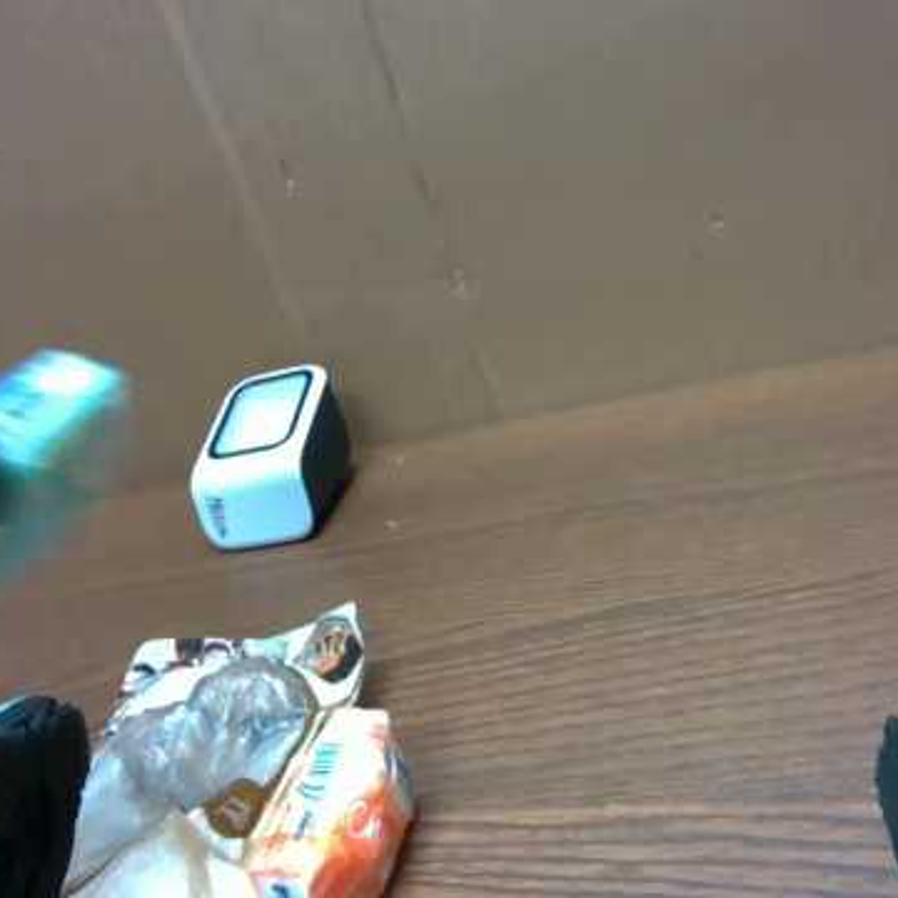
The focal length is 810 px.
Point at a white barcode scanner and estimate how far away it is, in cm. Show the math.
Pixel: (268, 482)
Edges: (192, 474), (346, 443)
Apparent span = sqrt((346 - 192)^2 + (474 - 443)^2) = 157 px
Physical span: about 11.5 cm
Distance from the camera = focal length * physical span / apparent span = 810 * 11.5 / 157 = 59.3 cm
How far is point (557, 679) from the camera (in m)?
0.374
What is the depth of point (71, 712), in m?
0.092
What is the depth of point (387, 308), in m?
0.640
